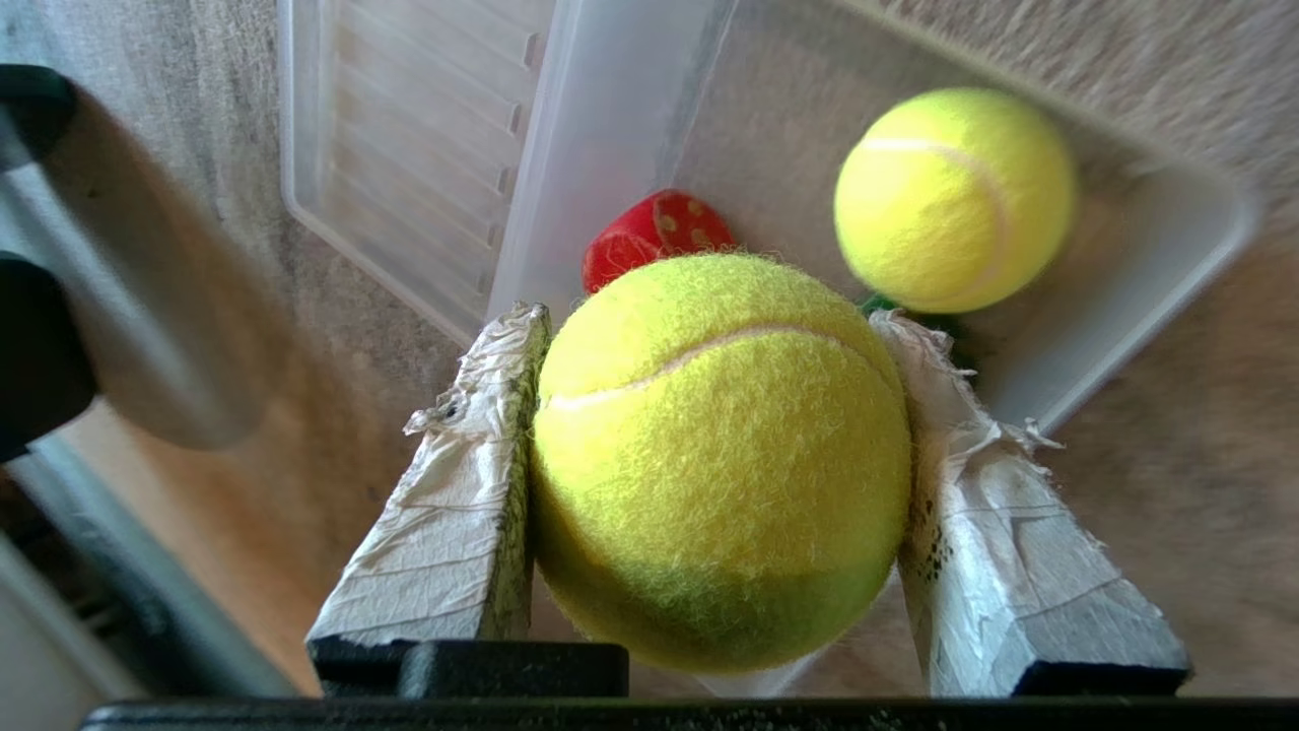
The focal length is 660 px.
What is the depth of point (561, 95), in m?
0.315
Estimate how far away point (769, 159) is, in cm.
27.2
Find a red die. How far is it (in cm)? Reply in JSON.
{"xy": [656, 234], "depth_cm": 25.6}
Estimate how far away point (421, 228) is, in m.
0.408
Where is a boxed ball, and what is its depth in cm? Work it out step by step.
Location: (954, 198)
Edges: (955, 88), (955, 314)
Size in the image = 314 - 88 = 226 px
Real size ≈ 6.8 cm
Depth = focal length · real size / size in the image = 660 · 6.8 / 226 = 19.9 cm
